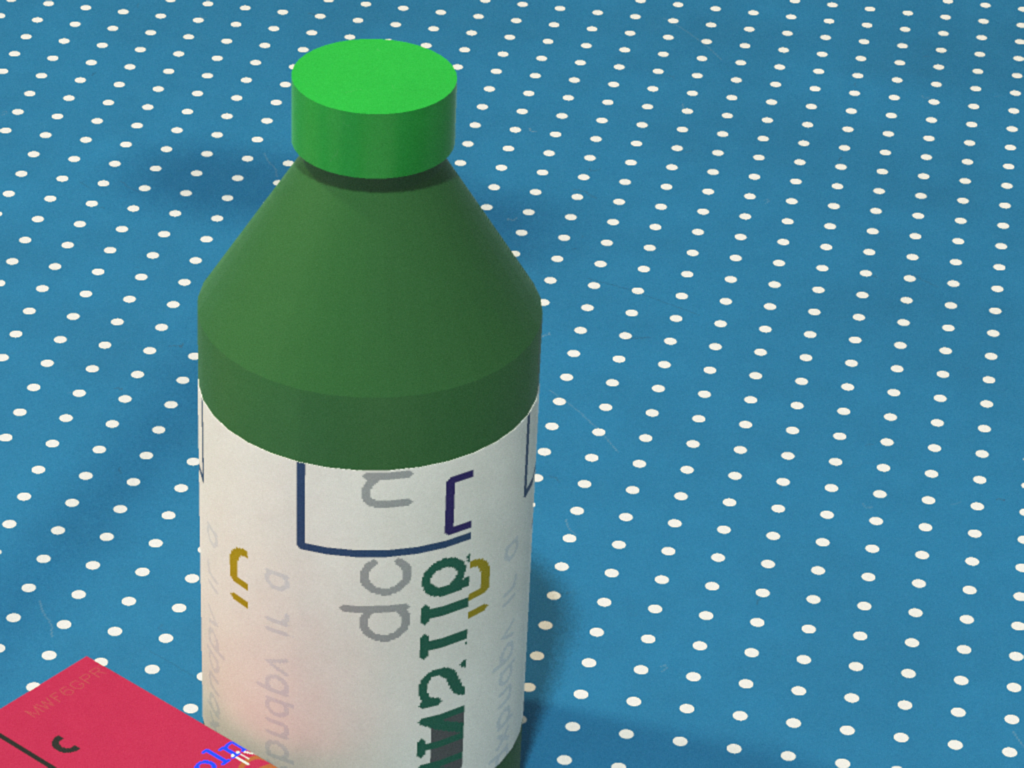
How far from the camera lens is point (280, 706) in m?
0.638

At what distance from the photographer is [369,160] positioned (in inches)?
23.23

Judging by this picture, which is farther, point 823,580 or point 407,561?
point 823,580

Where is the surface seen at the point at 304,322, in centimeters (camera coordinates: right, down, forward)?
(-3.8, -1.1, 59.8)

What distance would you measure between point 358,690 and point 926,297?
27.2 centimetres

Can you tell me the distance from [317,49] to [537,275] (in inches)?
10.02

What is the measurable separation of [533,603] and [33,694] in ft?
0.415

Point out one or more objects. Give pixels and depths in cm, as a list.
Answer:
- bottle [368, 440]: 60.1 cm

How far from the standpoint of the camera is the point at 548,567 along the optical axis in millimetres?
744

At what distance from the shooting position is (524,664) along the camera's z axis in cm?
66.4

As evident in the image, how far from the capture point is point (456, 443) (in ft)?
1.991

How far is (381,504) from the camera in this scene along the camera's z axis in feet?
1.996

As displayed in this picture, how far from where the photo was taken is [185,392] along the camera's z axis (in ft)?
2.627

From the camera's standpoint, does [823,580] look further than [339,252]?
Yes

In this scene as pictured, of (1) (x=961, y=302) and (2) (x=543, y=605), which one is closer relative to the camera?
(2) (x=543, y=605)

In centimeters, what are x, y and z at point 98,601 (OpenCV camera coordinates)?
(-9.1, 4.8, 72.7)

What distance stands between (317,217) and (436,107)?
0.099 feet

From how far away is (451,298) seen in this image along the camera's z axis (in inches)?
23.65
